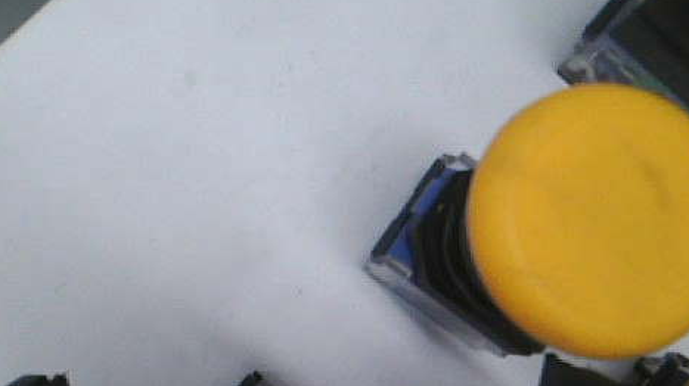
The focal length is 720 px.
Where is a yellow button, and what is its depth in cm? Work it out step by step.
Location: (605, 223)
Opposite edges: (603, 86), (603, 357)
Size in the image = 357 - 86 = 271 px
True size ≈ 3.8 cm
Distance from the camera = focal length × true size / size in the image = 720 × 3.8 / 271 = 10.1 cm
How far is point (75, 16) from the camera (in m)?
0.169
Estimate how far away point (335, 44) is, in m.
0.175
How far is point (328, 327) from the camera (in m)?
0.168
